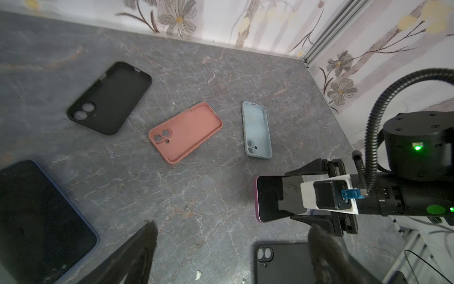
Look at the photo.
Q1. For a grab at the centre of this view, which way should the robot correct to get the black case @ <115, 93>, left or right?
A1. Left.

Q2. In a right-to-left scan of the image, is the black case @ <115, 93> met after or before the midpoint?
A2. After.

